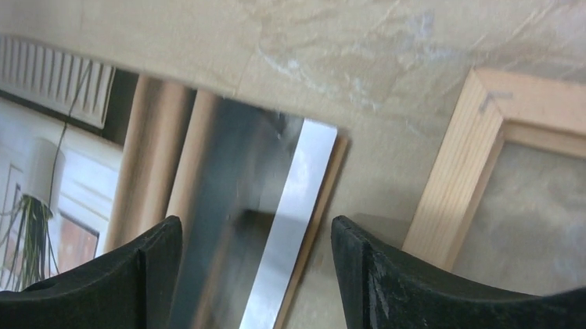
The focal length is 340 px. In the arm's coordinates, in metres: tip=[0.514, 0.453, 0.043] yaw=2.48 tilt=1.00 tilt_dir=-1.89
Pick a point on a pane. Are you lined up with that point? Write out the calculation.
Pane: pixel (523, 255)
Going straight down, the gripper lands at: (277, 220)
Gap right in the image ≈ 0.099 m
Gap up in the image ≈ -0.010 m
Image right, in the arm's axes = (cos(yaw), sin(yaw)) = (cos(2.48), sin(2.48)) = (-0.789, 0.614)
Image up, in the arm's axes = (-sin(yaw), cos(yaw)) = (-0.614, -0.789)
Move = gap right · image right + gap up · image up = 0.099 · (-0.789, 0.614) + (-0.010) · (-0.614, -0.789) = (-0.072, 0.069) m
New position = tip + move = (0.514, 0.453) + (-0.072, 0.069) = (0.442, 0.522) m
Length of the move = √((-0.072)² + 0.069²) = 0.100 m
Lined up (within 0.02 m)? 0.100 ≥ 0.02, so no
